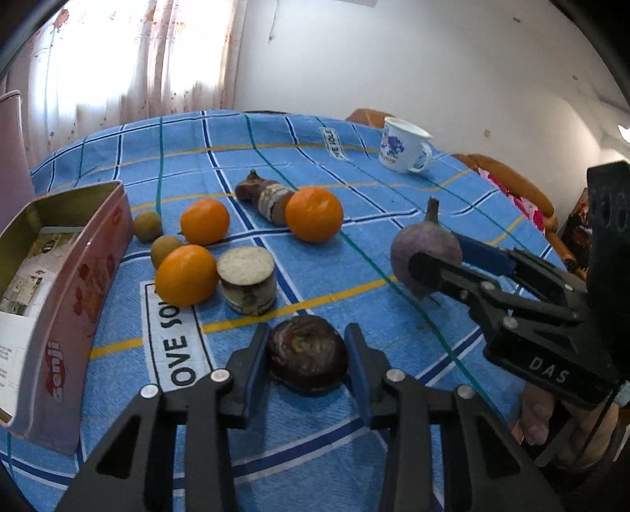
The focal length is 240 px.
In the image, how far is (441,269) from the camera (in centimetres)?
11.3

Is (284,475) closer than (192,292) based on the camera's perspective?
Yes

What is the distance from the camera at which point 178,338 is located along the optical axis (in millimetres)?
115

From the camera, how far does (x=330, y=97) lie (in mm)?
1962

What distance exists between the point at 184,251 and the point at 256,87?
260.0cm

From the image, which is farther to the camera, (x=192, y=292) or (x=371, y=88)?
(x=371, y=88)

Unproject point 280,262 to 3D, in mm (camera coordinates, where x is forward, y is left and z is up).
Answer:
(175, 20, 5)

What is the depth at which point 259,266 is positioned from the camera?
0.421ft

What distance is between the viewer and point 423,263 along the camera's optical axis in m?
0.122

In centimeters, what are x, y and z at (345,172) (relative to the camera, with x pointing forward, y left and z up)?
(34.8, -5.8, 15.0)

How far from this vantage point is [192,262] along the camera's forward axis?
0.123 meters

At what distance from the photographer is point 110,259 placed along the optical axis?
12.9cm

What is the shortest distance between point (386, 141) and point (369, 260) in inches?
13.30

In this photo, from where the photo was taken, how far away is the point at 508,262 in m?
0.122

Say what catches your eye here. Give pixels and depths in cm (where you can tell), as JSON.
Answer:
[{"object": "dark flattened root", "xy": [307, 357], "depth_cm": 9.7}, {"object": "open pink tin", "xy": [67, 283]}]

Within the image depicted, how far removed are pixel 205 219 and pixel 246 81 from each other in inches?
101.79

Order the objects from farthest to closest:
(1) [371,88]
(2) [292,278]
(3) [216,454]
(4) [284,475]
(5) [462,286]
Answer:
(1) [371,88]
(2) [292,278]
(5) [462,286]
(4) [284,475]
(3) [216,454]

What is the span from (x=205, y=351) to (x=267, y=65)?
2670mm
